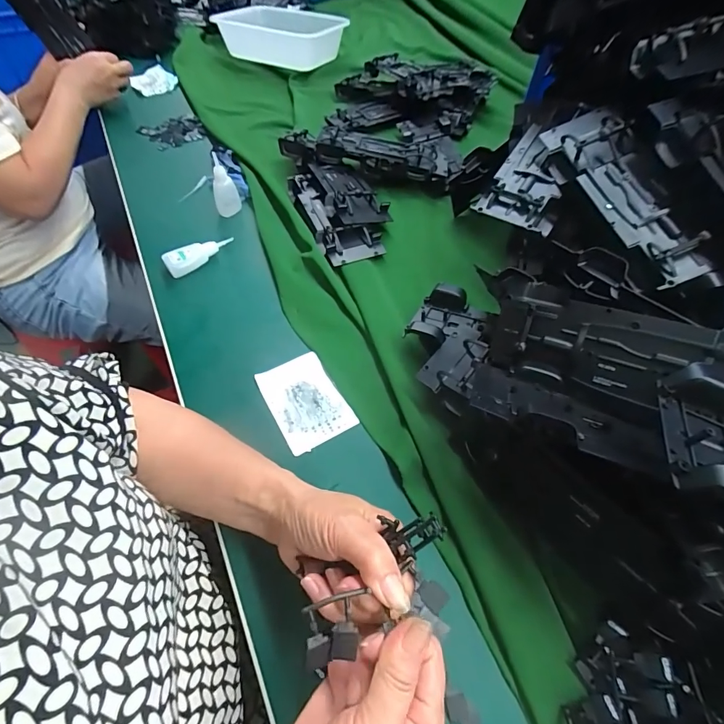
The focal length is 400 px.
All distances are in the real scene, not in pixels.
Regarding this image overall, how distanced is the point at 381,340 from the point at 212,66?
757 millimetres

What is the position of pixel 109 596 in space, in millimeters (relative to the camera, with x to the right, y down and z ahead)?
(-129, 120, 203)

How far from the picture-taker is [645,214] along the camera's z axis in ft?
1.101

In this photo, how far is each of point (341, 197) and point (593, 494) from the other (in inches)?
17.16

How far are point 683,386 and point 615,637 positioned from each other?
0.174 m

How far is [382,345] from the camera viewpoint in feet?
1.411

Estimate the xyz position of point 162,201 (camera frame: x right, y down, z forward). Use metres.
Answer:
(-0.287, -0.230, 0.570)

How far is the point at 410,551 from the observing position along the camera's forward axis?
0.227 meters

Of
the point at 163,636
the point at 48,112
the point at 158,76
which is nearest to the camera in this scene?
the point at 163,636

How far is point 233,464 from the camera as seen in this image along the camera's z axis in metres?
0.305

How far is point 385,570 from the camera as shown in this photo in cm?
21.7

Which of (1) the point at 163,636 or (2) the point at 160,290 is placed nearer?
(1) the point at 163,636

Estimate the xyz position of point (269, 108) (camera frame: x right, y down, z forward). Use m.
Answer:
(-0.170, -0.465, 0.726)

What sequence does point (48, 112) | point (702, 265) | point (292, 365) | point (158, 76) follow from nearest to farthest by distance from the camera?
1. point (702, 265)
2. point (292, 365)
3. point (48, 112)
4. point (158, 76)

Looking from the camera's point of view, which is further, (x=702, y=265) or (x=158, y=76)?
(x=158, y=76)

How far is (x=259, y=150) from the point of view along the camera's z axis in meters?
0.661

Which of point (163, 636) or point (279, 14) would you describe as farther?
point (279, 14)

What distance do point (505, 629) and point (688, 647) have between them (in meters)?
0.113

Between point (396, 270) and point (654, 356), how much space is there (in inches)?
12.20

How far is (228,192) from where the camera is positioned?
1.765 feet

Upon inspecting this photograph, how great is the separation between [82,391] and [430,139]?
2.020 ft

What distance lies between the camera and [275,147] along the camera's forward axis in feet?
2.171

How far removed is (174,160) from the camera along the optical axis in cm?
64.2
